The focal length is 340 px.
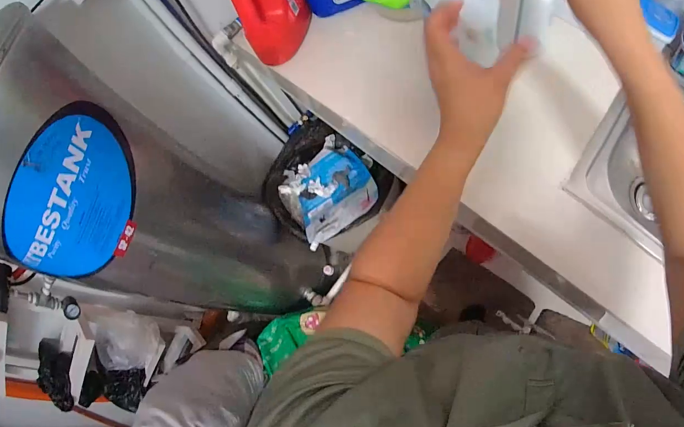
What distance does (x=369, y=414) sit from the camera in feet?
0.644

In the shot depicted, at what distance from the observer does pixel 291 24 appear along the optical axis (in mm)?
623

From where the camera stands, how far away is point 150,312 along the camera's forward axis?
1.156 meters

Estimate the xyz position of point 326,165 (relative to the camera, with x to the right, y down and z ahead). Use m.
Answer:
(-0.051, -0.150, 1.061)

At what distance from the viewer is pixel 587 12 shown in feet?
0.511

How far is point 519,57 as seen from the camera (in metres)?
0.235

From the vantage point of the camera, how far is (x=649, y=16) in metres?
0.348

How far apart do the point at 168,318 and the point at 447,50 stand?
54.18 inches

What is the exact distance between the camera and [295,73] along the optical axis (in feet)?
2.460

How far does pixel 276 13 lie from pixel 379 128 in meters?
0.357

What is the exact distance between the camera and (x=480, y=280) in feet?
3.849

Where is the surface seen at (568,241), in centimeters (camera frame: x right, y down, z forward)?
(34.3, 4.9, 43.8)

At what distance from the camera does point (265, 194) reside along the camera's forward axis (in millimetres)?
1042

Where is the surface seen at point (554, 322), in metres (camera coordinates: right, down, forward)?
(0.776, 0.434, 1.059)
